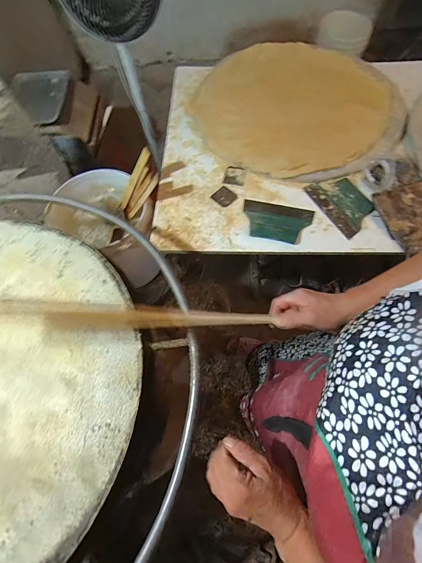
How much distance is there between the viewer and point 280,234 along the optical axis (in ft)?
2.489

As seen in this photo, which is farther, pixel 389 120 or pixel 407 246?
pixel 389 120

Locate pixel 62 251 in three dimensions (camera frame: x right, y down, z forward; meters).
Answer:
(-0.286, -0.062, 0.586)

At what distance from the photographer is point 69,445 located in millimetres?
452

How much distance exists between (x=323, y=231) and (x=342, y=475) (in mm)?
646

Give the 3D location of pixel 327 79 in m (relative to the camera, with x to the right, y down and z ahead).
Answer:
(0.388, -0.669, 0.921)

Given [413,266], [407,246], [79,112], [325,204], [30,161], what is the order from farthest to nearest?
[79,112], [30,161], [325,204], [407,246], [413,266]

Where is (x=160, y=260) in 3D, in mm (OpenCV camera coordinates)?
(-99, -46, 597)

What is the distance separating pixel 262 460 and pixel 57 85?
1588mm

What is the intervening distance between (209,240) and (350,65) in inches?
31.31

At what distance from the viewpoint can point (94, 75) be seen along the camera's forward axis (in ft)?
7.350

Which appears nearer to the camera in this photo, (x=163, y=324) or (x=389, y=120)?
(x=163, y=324)

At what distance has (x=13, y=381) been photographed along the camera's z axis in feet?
1.620

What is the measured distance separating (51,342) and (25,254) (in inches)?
7.79

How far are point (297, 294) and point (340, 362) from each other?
8.52 inches

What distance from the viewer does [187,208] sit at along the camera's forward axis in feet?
2.712

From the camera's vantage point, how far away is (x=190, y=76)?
1.059 metres

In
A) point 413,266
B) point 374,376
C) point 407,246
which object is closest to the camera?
point 374,376

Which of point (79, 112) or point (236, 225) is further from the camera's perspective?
point (79, 112)

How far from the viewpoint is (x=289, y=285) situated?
1188mm

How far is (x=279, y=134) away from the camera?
859mm

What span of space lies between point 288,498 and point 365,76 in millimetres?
1176

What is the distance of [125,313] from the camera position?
434mm
